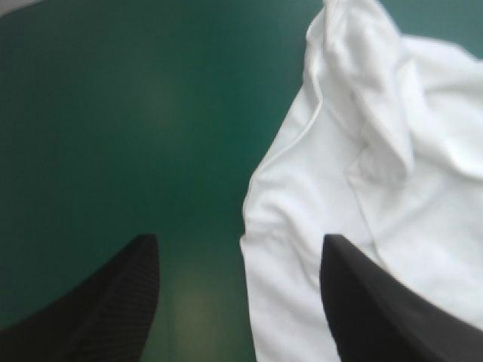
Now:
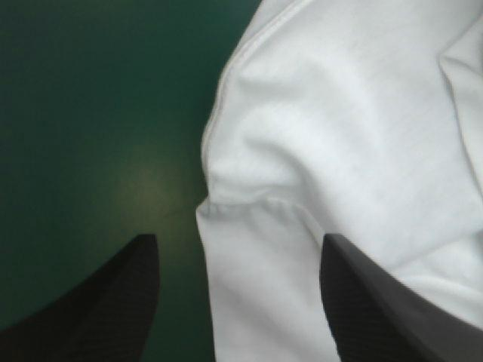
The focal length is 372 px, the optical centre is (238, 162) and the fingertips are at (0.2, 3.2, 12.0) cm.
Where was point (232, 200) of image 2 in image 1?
[257, 231]
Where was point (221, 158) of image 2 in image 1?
[251, 211]
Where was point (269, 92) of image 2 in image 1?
[270, 184]
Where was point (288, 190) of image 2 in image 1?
[282, 226]
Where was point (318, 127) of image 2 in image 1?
[293, 199]
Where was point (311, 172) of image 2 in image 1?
[291, 219]
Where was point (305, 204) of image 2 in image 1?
[290, 236]
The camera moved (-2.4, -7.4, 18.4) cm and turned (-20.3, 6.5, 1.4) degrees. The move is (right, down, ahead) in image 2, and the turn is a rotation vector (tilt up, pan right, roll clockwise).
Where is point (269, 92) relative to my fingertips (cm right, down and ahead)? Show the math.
In image 1: (270, 184)
Lens distortion: small
Without the rotation = (270, 184) rotated by (20.3, -6.5, -1.4) degrees = (227, 49)
Disparity in y = 49 - 92 = -43 px
Pixels from centre = 49 - 162 = -113 px
Depth = (focal length * move down - pixels from centre * move ahead) / disparity = (372 * (-7.4) - (-113) * 18.4) / (-43) = (-2752.8 - (-2079.2)) / (-43) = -673.6 / (-43) = 15.7 cm
Right of the camera = (x - centre x) * depth / focal length = (269 - 238) * 15.7 / 372 = 1.3 cm
Down from the camera = (y - centre y) * depth / focal length = (92 - 162) * 15.7 / 372 = -3.0 cm
From the fingertips = (right, down, depth) - fingertips = (1.3, -3.0, 15.7) - (0.2, 3.2, 12.0) = (1.1, -6.2, 3.7) cm
Is that point where the fingertips would close? no
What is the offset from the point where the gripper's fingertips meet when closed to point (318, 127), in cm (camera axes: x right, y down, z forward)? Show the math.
In image 1: (293, 199)
Lens distortion: small
Without the rotation = (293, 199) rotated by (20.3, -6.5, -1.4) degrees = (250, 64)
Disparity in x = 250 - 318 = -68 px
Pixels from centre = 250 - 238 = 12 px
Depth = (focal length * move right - pixels from centre * move ahead) / disparity = (372 * (-2.4) - 12 * 18.4) / (-68) = (-892.8 - 220.8) / (-68) = -1113.6 / (-68) = 16.4 cm
Right of the camera = (x - centre x) * depth / focal length = (318 - 238) * 16.4 / 372 = 3.5 cm
Down from the camera = (y - centre y) * depth / focal length = (127 - 162) * 16.4 / 372 = -1.5 cm
From the fingertips = (right, down, depth) - fingertips = (3.5, -1.5, 16.4) - (0.2, 3.2, 12.0) = (3.3, -4.7, 4.4) cm
Is that point where the fingertips would close? no
